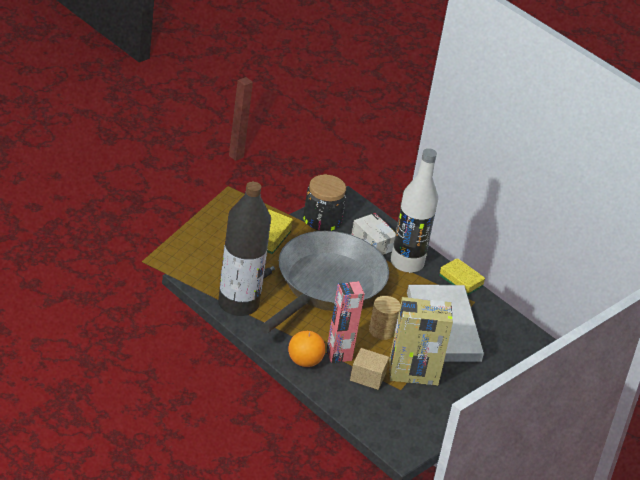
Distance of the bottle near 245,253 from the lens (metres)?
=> ~3.56 m.
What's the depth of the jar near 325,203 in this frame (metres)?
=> ~3.87 m.
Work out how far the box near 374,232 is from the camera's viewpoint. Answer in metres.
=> ~3.87 m.
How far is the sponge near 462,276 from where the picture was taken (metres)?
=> ~3.83 m.
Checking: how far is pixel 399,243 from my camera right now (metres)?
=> ~3.82 m.
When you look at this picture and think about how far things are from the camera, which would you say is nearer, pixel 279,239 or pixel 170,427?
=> Pixel 279,239.
